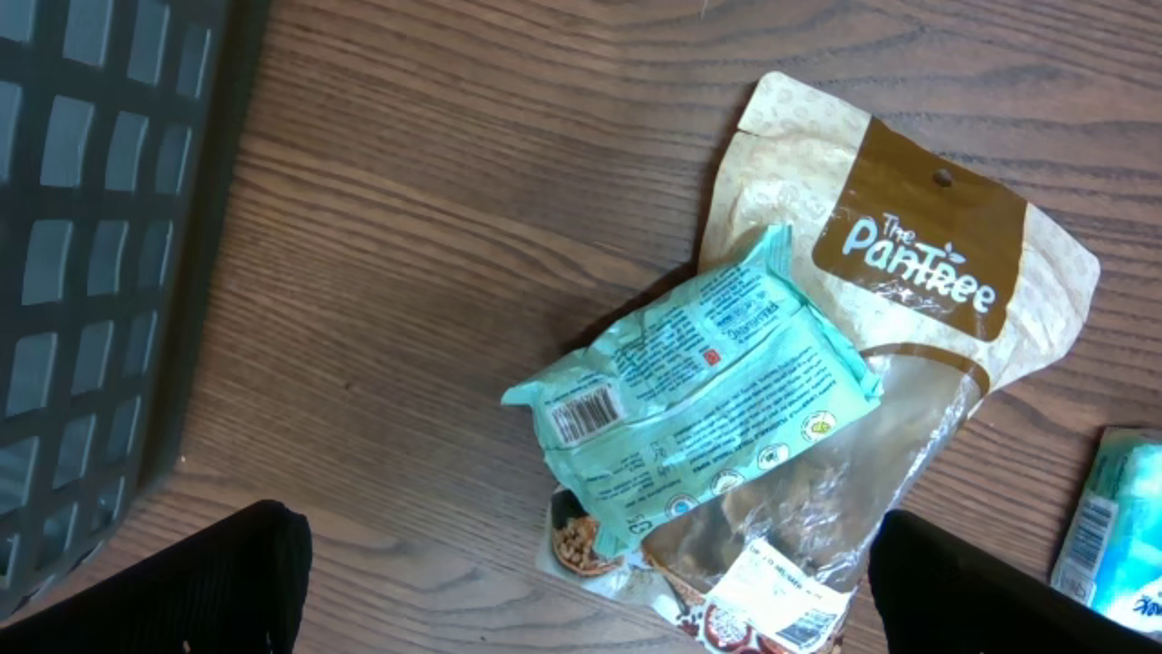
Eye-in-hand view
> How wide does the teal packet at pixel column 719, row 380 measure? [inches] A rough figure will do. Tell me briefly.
I'd put it at 3 inches.
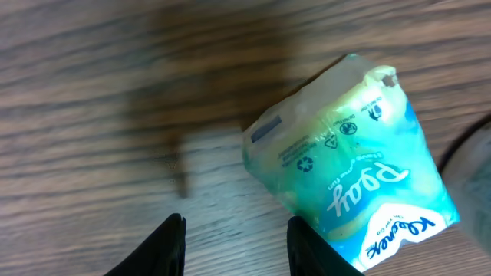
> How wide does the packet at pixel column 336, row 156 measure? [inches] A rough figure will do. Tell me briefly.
I'd put it at 2 inches.
